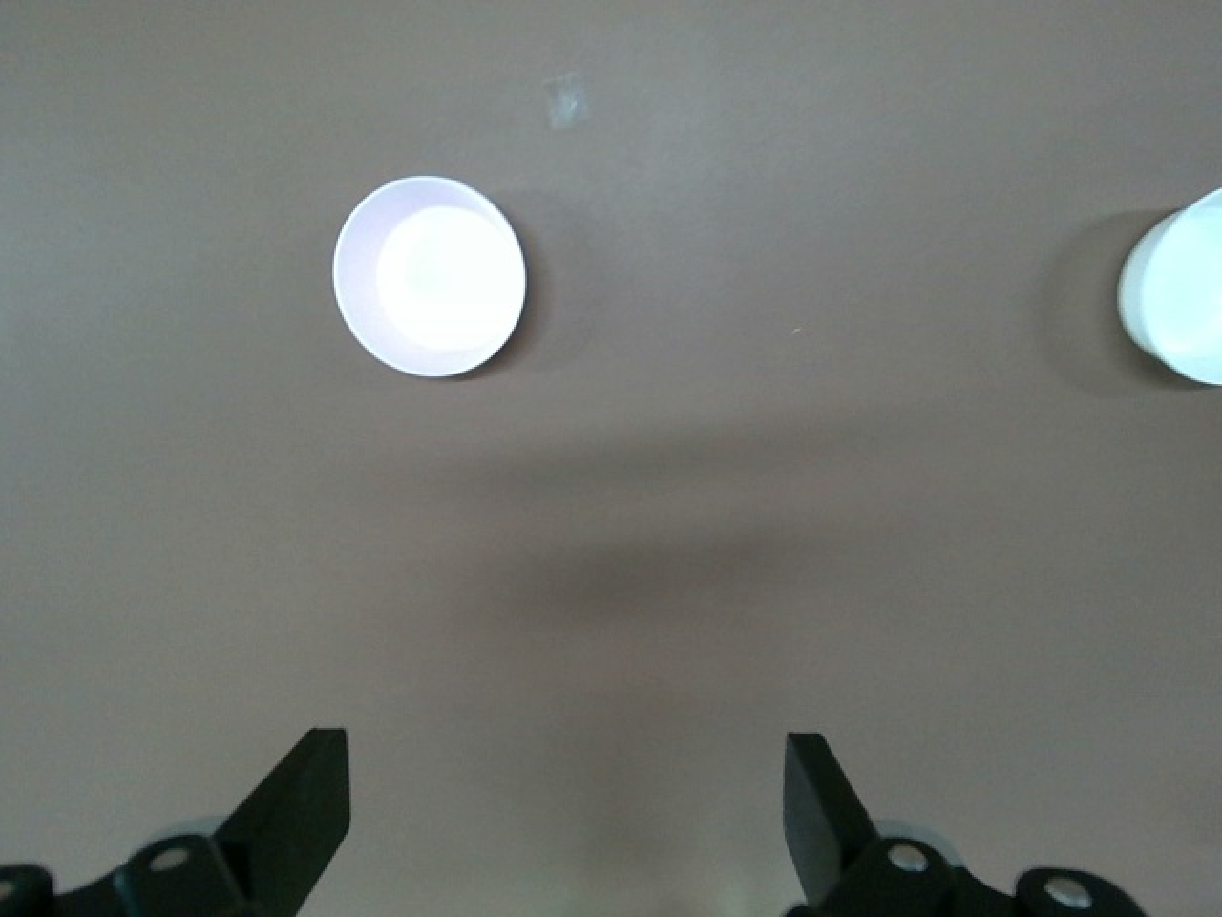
I'd like to know the width of the white bowl near (430, 266). Answer in meters.
approximately 0.121 m
